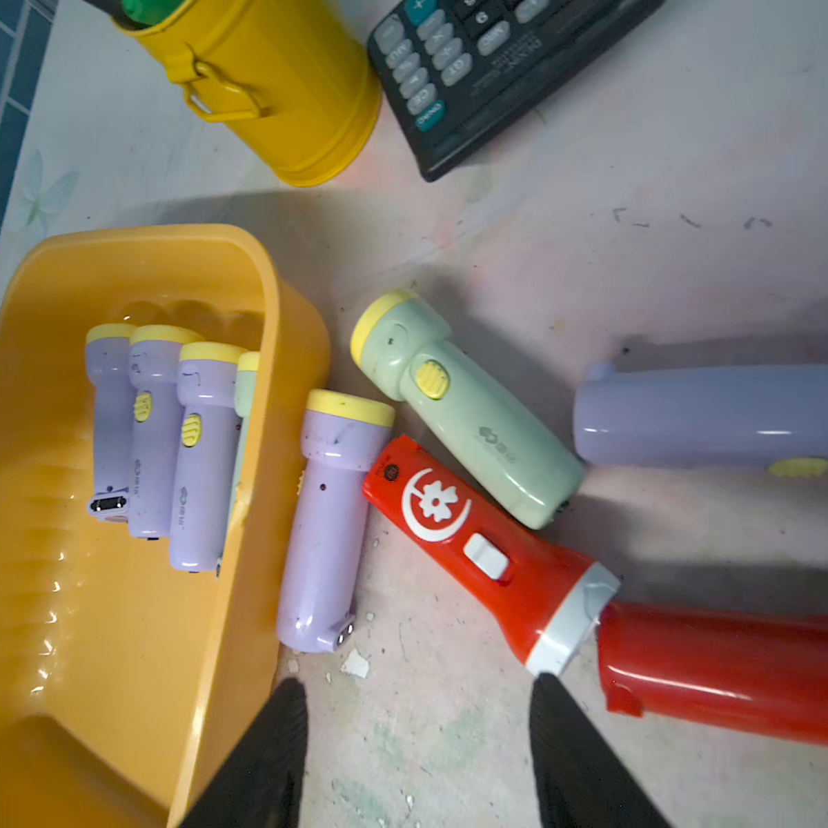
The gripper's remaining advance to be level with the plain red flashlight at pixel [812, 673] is 0.039 m.
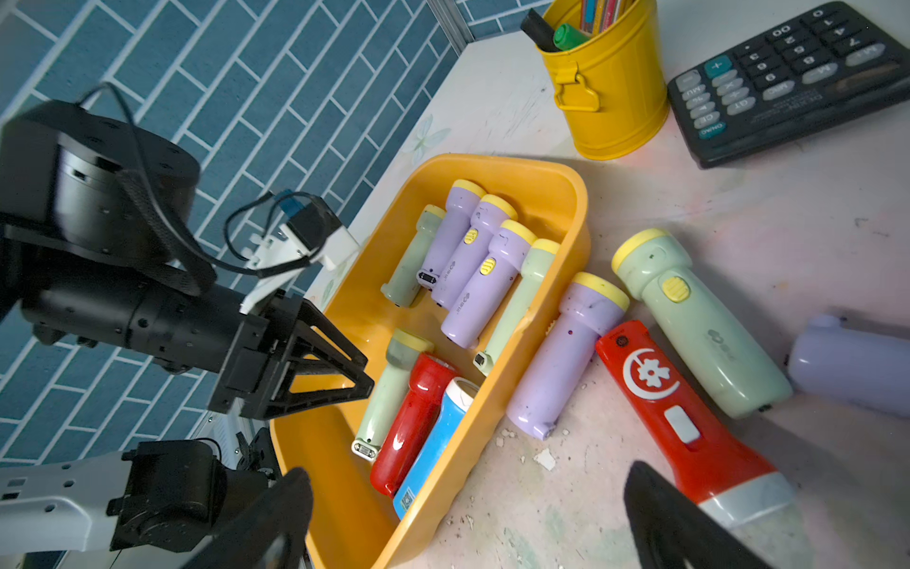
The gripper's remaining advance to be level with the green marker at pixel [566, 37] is 0.236 m.
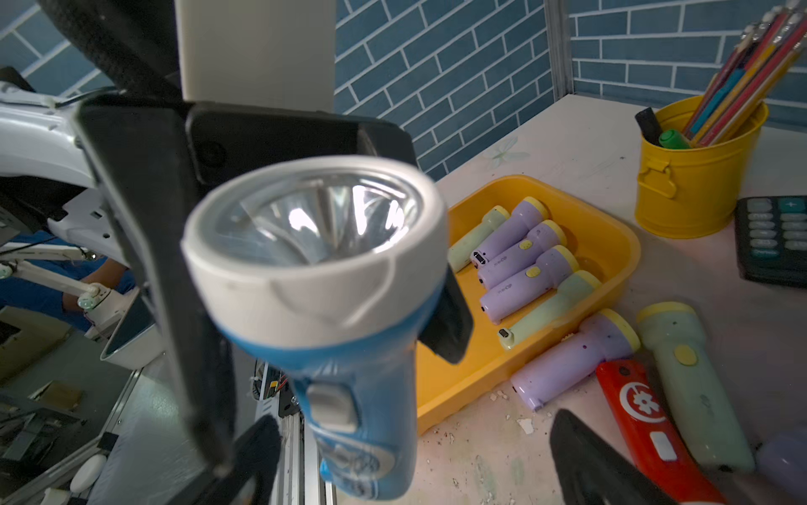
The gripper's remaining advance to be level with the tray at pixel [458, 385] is 0.133 m.
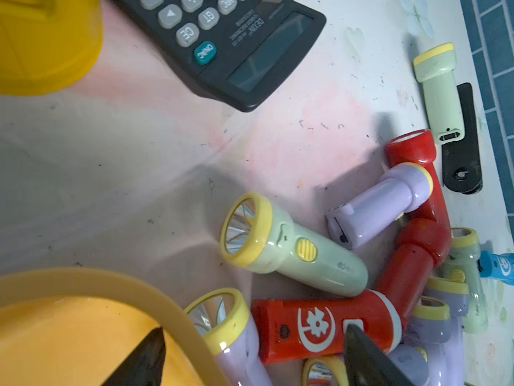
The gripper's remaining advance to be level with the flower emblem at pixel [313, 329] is 0.048 m.
